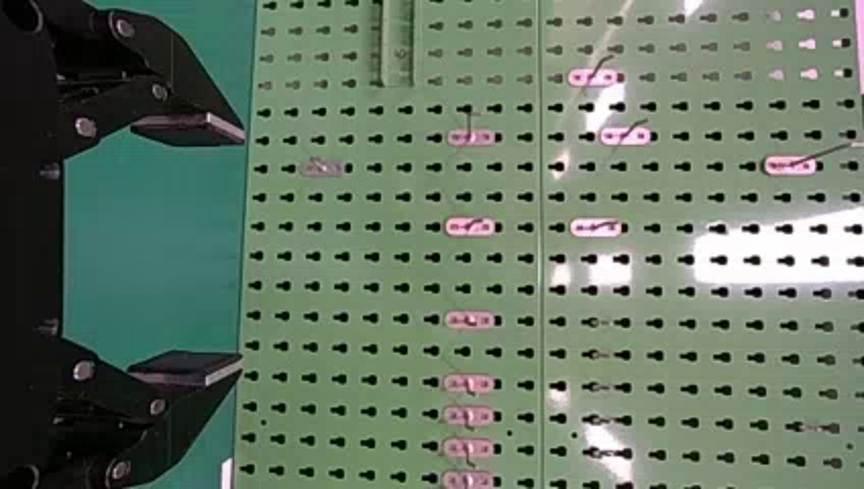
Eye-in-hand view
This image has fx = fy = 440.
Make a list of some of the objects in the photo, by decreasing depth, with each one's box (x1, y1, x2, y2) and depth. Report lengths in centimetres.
1. pink pegboard hook: [300, 157, 344, 177]; 73.9 cm
2. pink pegboard hook: [448, 128, 497, 147]; 72.1 cm
3. pink pegboard hook: [569, 69, 622, 88]; 71.3 cm
4. pink pegboard hook: [444, 218, 497, 238]; 70.9 cm
5. pink pegboard hook: [599, 126, 652, 147]; 69.9 cm
6. pink pegboard hook: [444, 310, 495, 330]; 69.3 cm
7. green pegboard: [236, 0, 864, 489]; 69.2 cm
8. pink pegboard hook: [571, 218, 624, 238]; 69.2 cm
9. pink pegboard hook: [444, 375, 495, 395]; 68.4 cm
10. pink pegboard hook: [444, 405, 495, 428]; 67.7 cm
11. pink pegboard hook: [764, 155, 817, 175]; 67.5 cm
12. pink pegboard hook: [442, 438, 495, 460]; 67.3 cm

